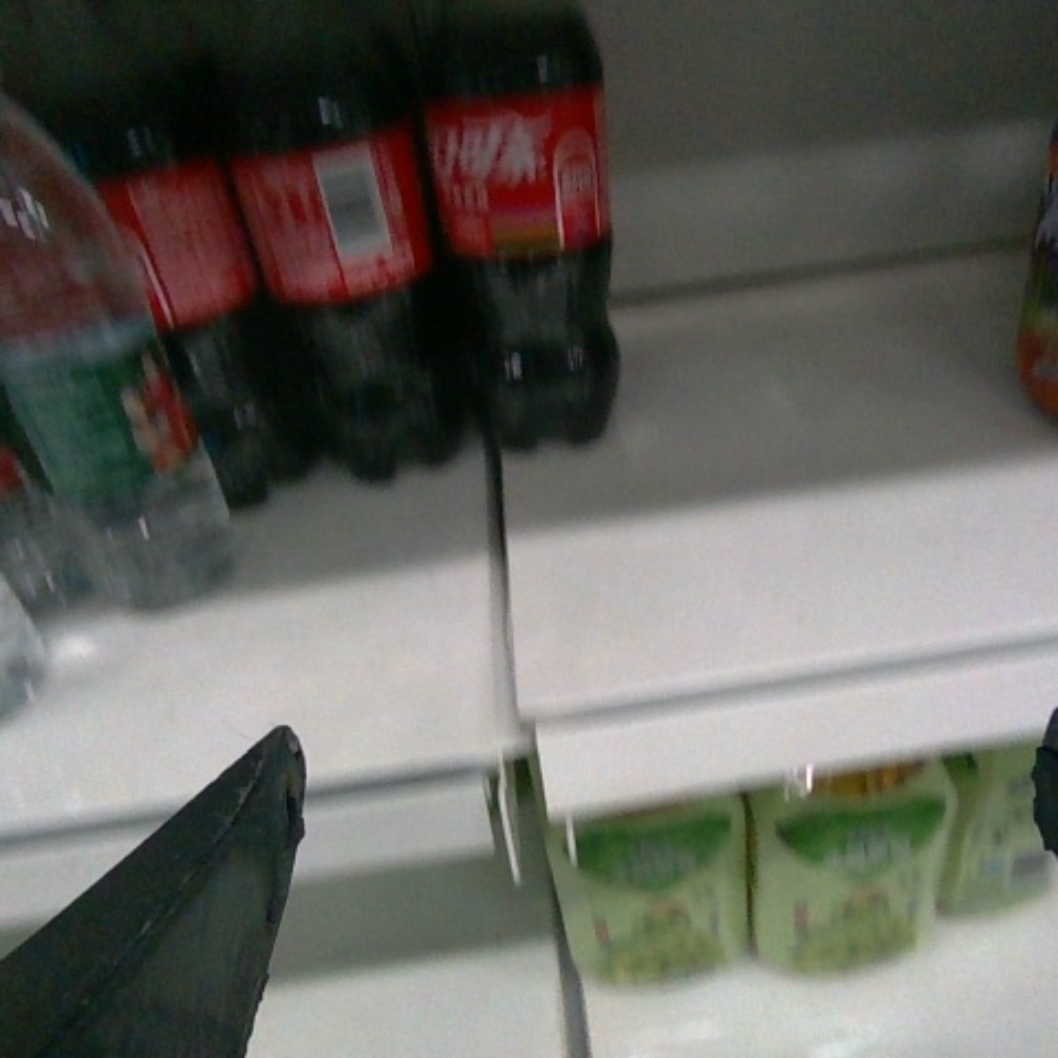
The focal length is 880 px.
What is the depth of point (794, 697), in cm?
30.0
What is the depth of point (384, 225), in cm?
37.7
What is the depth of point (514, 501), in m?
0.403
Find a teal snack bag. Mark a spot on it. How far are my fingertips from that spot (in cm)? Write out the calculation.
Where the fingertips would meet: at (659, 748), depth ≈ 10.1 cm
Teal snack bag: at (649, 887), depth ≈ 43.2 cm
Forward = object depth − fingertip depth = 43.2 − 10.1 = 33.1 cm
Right of the fingertips ≈ 2.4 cm
Down from the fingertips ≈ 14.4 cm
Total distance = √(forward² + right² + down²) = √(33.1² + 2.4² + 14.4²) = 36.2 cm
